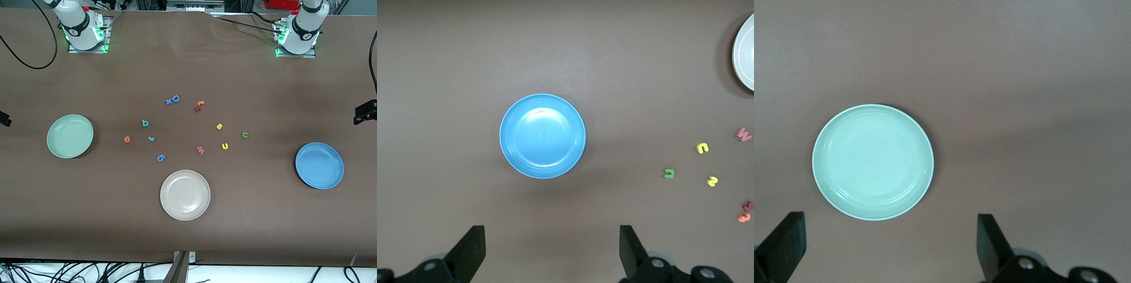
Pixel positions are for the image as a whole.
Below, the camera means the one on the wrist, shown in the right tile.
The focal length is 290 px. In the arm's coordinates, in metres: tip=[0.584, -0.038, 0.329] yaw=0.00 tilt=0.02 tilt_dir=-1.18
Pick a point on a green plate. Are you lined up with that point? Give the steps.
Green plate: at (873, 162)
Spot straight below the gripper: (902, 123)
Offset right in the image ≈ -0.050 m
Offset up in the image ≈ -0.069 m
Image right, in the arm's axes = (cos(yaw), sin(yaw)) = (cos(0.00), sin(0.00)) = (1.000, 0.000)
Image up, in the arm's axes = (-sin(yaw), cos(yaw)) = (0.000, 1.000)
Move = offset right × image right + offset up × image up = -0.050 × (1.000, 0.000) + (-0.069) × (0.000, 1.000) = (-0.050, -0.069) m
Target = tip + move = (0.584, -0.038) + (-0.050, -0.069) = (0.534, -0.107) m
Length of the move = √((-0.050)² + (-0.069)²) = 0.085 m
Lined up (within 0.02 m)? 0.085 ≥ 0.02, so no
